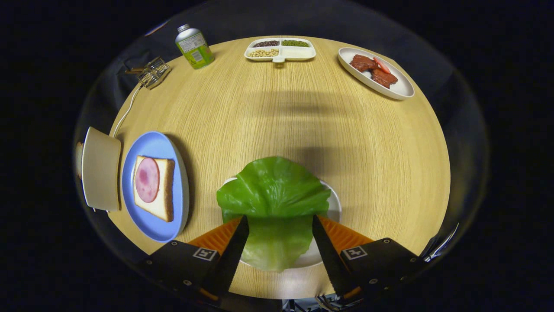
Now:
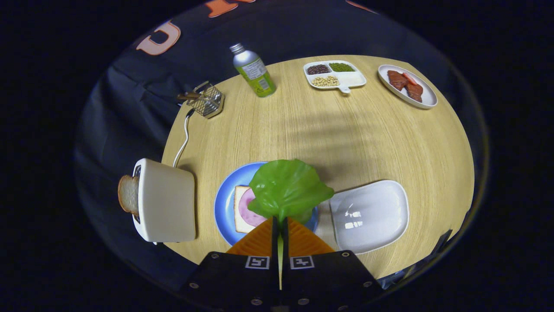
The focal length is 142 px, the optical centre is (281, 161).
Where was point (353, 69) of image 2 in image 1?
[308, 46]
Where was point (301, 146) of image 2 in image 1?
[199, 119]
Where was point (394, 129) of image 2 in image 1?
[330, 110]
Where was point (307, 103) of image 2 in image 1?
[230, 74]
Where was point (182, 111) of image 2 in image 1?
[139, 83]
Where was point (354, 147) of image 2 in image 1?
[257, 124]
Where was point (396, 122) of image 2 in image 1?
[336, 103]
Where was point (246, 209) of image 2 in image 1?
[139, 181]
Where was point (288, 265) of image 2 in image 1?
on the gripper
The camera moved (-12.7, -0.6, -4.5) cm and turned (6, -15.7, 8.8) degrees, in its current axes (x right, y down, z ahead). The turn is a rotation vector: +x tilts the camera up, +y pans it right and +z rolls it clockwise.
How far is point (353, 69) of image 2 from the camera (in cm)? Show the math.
Same point in image 1: (308, 46)
Lens distortion: too large to triangulate
Depth ≈ 29.2 cm
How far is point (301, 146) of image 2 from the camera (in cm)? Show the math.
Same point in image 1: (199, 119)
Lens distortion: too large to triangulate
Depth ≈ 28.4 cm
